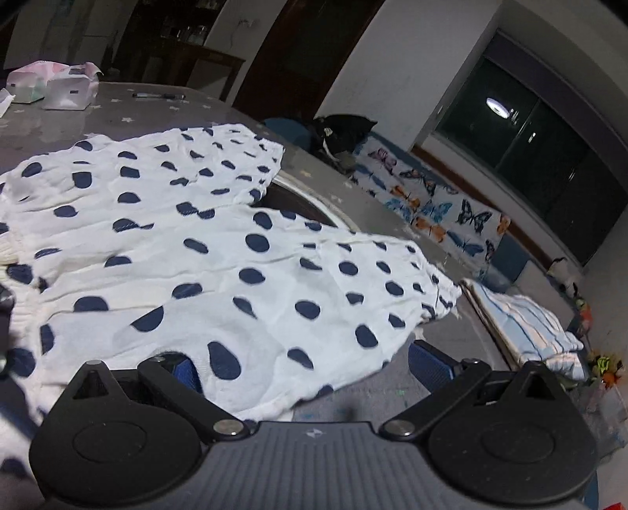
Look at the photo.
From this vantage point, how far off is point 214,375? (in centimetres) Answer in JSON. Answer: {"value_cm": 12.9}
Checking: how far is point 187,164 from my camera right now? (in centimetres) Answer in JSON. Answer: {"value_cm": 31.4}
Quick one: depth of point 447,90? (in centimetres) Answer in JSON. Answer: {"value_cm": 171.5}
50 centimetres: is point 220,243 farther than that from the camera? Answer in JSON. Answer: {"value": false}
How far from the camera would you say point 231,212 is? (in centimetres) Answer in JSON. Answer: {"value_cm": 26.6}
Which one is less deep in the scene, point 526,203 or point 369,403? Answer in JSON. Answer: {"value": "point 369,403"}
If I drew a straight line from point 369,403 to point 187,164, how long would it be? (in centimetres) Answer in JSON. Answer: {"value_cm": 32.1}
